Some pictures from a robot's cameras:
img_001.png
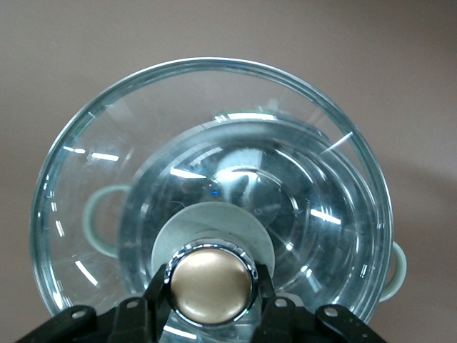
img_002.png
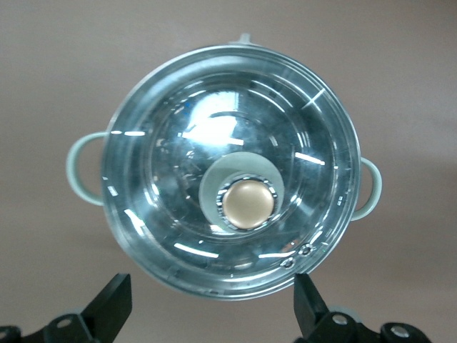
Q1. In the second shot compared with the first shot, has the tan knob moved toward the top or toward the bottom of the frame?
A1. toward the top

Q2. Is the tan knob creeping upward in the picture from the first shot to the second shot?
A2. yes

